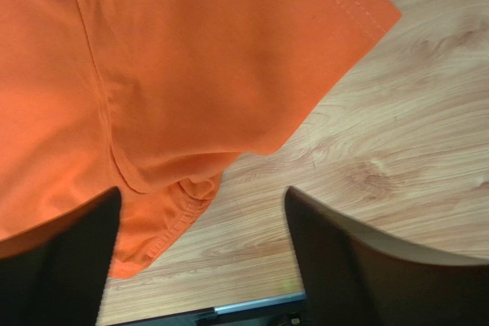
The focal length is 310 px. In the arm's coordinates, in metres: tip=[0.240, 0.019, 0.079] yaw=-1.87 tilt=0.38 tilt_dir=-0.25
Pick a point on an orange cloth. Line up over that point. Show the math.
Orange cloth: pixel (89, 86)
Going straight down, the gripper lands at: (207, 132)
Gap right in the image: about -0.074 m
Gap up in the image: about 0.032 m
Image right, in the arm's axes = (cos(yaw), sin(yaw)) = (cos(-1.87), sin(-1.87)) = (-0.295, -0.956)
Image up, in the arm's axes = (-sin(yaw), cos(yaw)) = (0.956, -0.295)
Move = gap right * image right + gap up * image up = -0.074 * (-0.295, -0.956) + 0.032 * (0.956, -0.295) = (0.052, 0.061) m
New position = tip + move = (0.240, 0.019) + (0.052, 0.061) = (0.292, 0.080) m
Length of the move = sqrt(0.052^2 + 0.061^2) = 0.080 m
Lined up already (within 0.02 m)? 0.080 >= 0.02, so no
